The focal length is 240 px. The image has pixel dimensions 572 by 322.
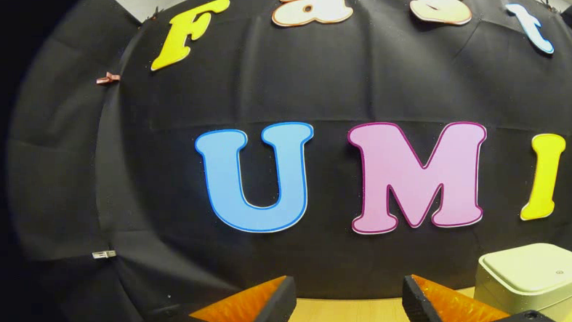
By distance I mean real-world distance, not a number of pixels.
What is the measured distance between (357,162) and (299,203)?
0.178m

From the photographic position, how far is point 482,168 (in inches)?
16.35

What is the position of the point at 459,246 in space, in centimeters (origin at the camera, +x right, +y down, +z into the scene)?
(45.2, 26.5, 45.3)

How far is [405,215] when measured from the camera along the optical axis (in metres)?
0.491

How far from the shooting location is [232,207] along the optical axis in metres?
0.597

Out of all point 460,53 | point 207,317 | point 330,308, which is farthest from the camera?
point 330,308

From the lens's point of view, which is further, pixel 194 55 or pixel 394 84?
pixel 194 55

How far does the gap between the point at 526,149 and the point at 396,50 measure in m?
0.454

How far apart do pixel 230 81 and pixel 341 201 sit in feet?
1.528

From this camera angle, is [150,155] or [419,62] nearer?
[419,62]

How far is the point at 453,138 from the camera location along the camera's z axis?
44.7 cm

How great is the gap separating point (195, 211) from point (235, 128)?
292 millimetres

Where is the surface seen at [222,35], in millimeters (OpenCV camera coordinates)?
(-227, -438, 613)

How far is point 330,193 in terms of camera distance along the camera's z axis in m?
0.539

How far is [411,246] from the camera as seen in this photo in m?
0.498

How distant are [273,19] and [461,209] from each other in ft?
2.586

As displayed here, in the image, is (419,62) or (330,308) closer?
(419,62)

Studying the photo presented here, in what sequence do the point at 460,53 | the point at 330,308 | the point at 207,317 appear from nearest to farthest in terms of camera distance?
the point at 207,317 → the point at 460,53 → the point at 330,308

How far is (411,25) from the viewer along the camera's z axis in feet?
1.508

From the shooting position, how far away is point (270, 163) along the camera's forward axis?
1.864 ft

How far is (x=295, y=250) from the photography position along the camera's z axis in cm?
58.2

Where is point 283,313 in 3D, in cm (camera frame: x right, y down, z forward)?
(-0.9, 9.9, 10.8)

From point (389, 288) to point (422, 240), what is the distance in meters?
0.201
